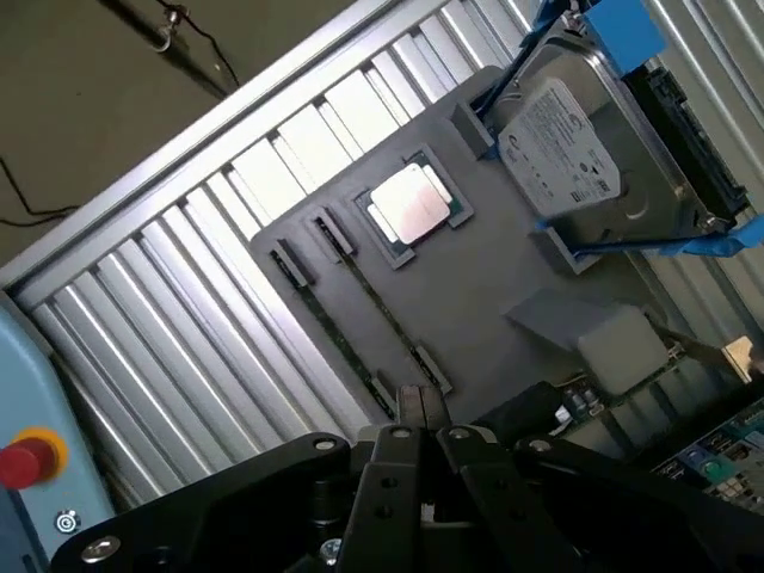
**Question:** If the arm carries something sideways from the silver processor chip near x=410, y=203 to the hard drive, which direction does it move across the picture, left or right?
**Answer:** right

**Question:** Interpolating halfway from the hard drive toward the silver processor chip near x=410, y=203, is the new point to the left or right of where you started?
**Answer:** left

